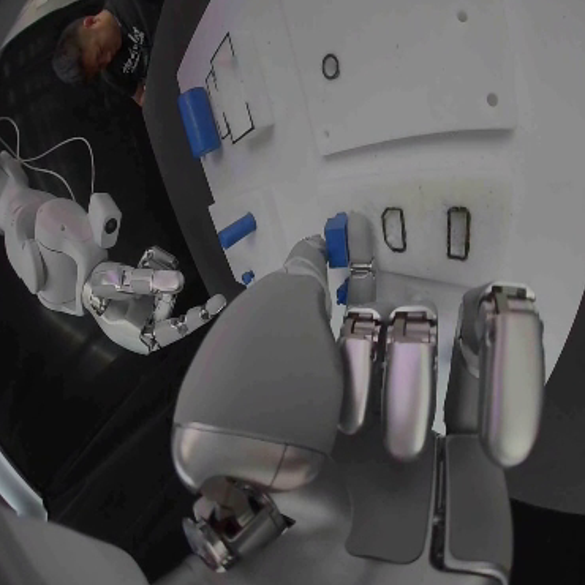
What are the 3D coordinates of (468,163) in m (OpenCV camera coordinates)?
(0.085, -0.051, 0.075)

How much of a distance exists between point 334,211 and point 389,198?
0.144 feet

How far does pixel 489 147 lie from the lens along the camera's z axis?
2.53 inches

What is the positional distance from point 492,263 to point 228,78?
0.217m

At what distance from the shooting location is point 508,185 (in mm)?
61

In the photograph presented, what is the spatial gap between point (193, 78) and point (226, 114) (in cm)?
11.6

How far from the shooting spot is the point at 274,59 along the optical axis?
0.125 meters

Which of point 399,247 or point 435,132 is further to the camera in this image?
point 399,247

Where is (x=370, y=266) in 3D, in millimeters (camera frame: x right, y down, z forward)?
(50, -13, 131)

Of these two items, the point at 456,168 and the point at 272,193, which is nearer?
the point at 456,168

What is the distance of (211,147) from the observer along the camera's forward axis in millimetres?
213

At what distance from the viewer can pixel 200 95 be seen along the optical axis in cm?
18.7

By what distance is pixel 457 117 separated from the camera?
6.5 centimetres

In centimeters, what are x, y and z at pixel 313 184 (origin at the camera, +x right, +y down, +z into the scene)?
(1.5, -6.7, 15.7)

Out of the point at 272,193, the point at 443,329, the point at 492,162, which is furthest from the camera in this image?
the point at 272,193

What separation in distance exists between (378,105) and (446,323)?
121 millimetres

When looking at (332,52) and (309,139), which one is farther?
(309,139)

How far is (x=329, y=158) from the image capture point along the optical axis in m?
0.137

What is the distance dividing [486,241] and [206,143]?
25.6 centimetres

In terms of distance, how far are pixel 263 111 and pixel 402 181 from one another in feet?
0.382

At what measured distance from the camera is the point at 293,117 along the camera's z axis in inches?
5.56

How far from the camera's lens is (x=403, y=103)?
80mm

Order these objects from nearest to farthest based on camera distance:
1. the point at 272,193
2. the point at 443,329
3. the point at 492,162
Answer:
the point at 492,162 < the point at 443,329 < the point at 272,193
